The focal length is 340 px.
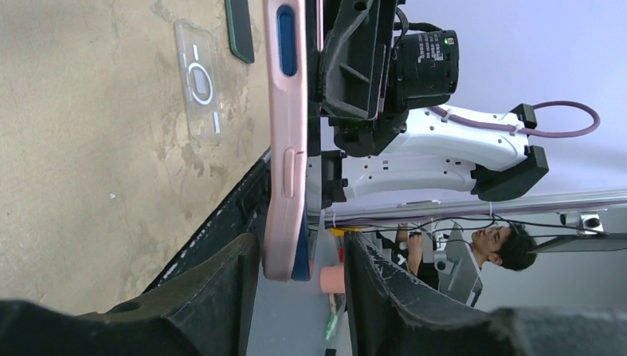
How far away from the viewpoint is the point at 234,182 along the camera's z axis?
52.3cm

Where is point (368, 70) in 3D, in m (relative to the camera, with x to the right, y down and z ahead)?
(0.036, -0.069, 0.221)

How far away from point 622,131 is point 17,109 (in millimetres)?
954

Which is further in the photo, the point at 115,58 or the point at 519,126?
the point at 519,126

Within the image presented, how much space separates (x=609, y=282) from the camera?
2873 mm

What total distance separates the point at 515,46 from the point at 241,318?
75.1 cm

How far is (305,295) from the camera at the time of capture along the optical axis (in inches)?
29.07

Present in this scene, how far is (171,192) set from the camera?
38.7 centimetres

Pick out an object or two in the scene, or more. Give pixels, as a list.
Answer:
- pink case (284,130)

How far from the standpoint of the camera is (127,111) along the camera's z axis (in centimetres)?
34.0

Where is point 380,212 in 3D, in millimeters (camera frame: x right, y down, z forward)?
(178, 92, 905)

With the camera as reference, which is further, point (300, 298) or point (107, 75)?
point (300, 298)

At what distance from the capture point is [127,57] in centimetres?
34.7

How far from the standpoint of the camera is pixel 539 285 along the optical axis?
3016mm

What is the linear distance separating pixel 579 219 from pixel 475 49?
0.467 meters

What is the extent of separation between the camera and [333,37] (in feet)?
0.607

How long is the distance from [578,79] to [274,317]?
2.413 ft

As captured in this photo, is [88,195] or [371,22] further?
[88,195]
